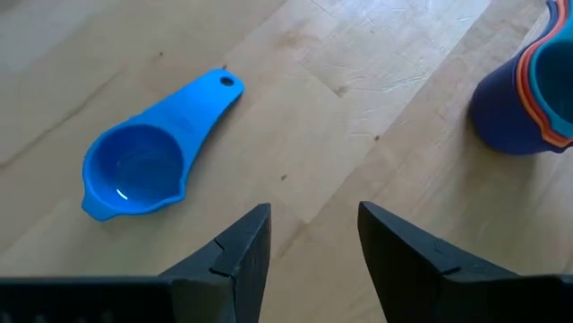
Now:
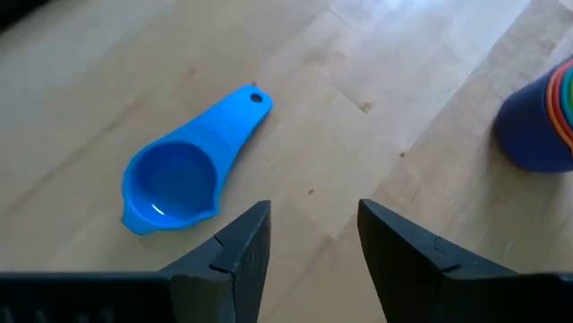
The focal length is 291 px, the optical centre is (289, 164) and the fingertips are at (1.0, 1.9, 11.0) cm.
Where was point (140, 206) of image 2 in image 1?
[102, 192]
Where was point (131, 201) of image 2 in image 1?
[92, 187]
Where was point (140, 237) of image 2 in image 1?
[101, 223]
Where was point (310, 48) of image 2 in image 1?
[281, 32]
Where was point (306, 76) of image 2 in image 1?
[278, 60]
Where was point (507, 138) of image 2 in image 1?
[481, 121]
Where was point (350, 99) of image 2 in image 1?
[324, 83]
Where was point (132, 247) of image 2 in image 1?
[94, 233]
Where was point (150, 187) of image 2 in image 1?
[113, 171]
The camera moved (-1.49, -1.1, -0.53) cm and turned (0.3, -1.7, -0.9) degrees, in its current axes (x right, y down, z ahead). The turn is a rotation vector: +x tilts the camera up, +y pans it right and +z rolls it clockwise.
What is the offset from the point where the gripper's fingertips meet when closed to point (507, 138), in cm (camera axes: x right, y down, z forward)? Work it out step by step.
Same point in image 1: (481, 121)
Lens distortion: small
Without the rotation = (481, 121) rotated by (-0.3, 1.7, 0.9) degrees = (494, 125)
Parallax in x = 494 - 507 = -13 px
Pixels from centre = 494 - 289 = 205 px
Depth = (focal length * move right - pixels from centre * move ahead) / parallax = (291 * (-1.49) - 205 * (-0.53)) / (-13) = (-433.59 - (-108.65)) / (-13) = -324.94 / (-13) = 25.0 cm
Right of the camera ~ 19.0 cm
Down from the camera ~ -2.3 cm
Offset = (right, down, depth) - fingertips = (19.0, -2.3, 25.0) - (1.0, 1.9, 11.0) = (18.0, -4.2, 14.0) cm
Between the fingers? no
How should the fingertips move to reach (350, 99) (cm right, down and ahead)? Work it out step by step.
Same point in image 1: (324, 83)
Lens distortion: small
Without the rotation = (324, 83) rotated by (-0.3, 1.7, 0.9) degrees = (334, 85)
Parallax in x = 334 - 350 = -16 px
Pixels from centre = 334 - 289 = 45 px
Depth = (focal length * move right - pixels from centre * move ahead) / parallax = (291 * (-1.49) - 45 * (-0.53)) / (-16) = (-433.59 - (-23.85)) / (-16) = -409.74 / (-16) = 25.6 cm
Right of the camera = (x - centre x) * depth / focal length = (350 - 289) * 25.6 / 291 = 5.4 cm
Down from the camera = (y - centre y) * depth / focal length = (99 - 164) * 25.6 / 291 = -5.7 cm
Offset = (right, down, depth) - fingertips = (5.4, -5.7, 25.6) - (1.0, 1.9, 11.0) = (4.4, -7.6, 14.6) cm
Between the fingers? no
